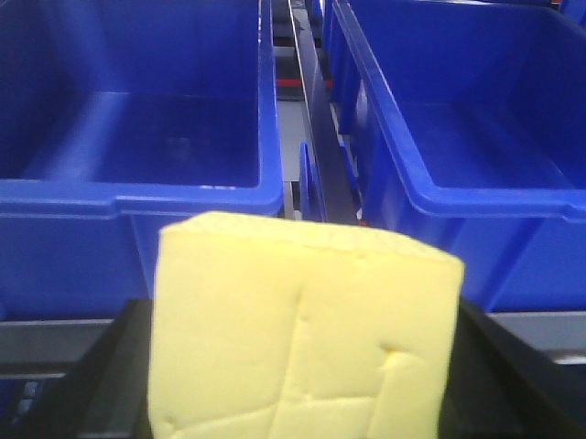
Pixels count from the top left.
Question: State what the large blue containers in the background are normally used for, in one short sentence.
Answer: They are used for storing, sorting or carrying items.

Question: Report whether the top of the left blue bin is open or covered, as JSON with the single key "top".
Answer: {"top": "open"}

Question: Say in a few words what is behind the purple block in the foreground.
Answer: The block is yellow, not purple; blue bins are behind it.

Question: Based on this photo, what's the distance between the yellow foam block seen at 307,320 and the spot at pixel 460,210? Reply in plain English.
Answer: The estimated distance from the spot at pixel 460,210 to the yellow foam block seen at 307,320 is 10.4 in.

